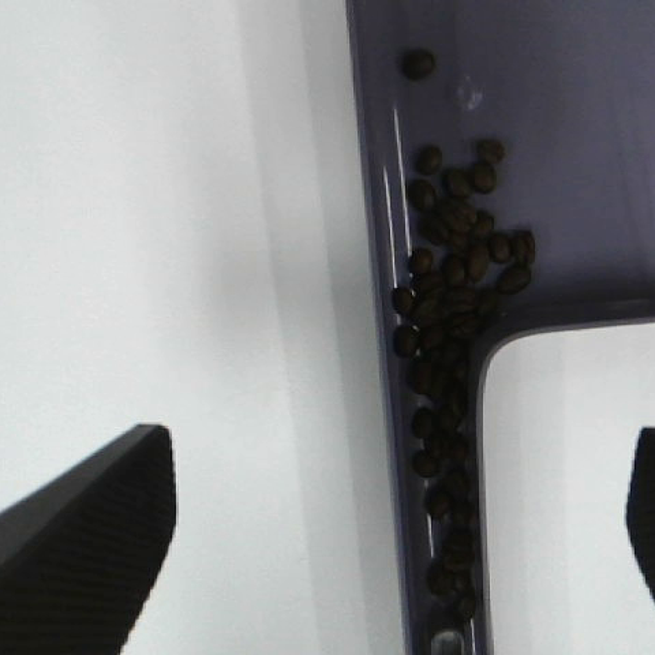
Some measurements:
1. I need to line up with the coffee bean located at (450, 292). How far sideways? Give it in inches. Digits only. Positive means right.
0.7
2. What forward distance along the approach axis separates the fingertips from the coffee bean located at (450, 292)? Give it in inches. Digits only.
4.9
